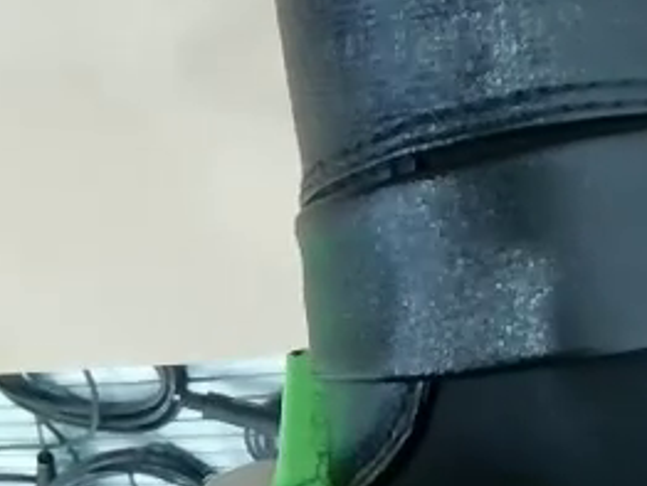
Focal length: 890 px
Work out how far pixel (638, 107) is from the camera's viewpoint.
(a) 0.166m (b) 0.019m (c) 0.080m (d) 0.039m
(c)
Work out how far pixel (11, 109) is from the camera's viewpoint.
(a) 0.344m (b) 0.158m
(a)
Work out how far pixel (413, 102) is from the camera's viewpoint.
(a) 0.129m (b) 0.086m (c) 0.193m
(b)
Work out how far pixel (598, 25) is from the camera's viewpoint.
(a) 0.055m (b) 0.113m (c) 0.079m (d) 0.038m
(c)
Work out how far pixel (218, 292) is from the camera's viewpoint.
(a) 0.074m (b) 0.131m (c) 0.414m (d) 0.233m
(c)
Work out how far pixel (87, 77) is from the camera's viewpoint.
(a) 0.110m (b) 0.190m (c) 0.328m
(c)
